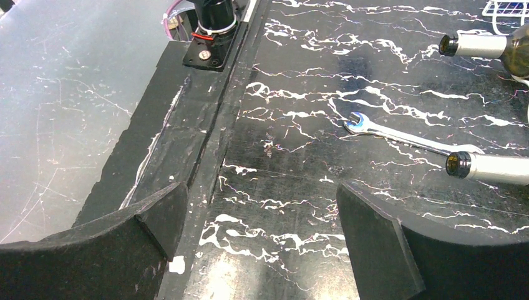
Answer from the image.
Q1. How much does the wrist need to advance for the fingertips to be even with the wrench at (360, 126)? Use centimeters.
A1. 17.5 centimeters

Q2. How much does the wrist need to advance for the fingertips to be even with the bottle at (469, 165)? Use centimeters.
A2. 7.8 centimeters

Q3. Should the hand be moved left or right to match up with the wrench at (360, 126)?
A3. right

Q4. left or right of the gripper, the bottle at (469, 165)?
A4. right

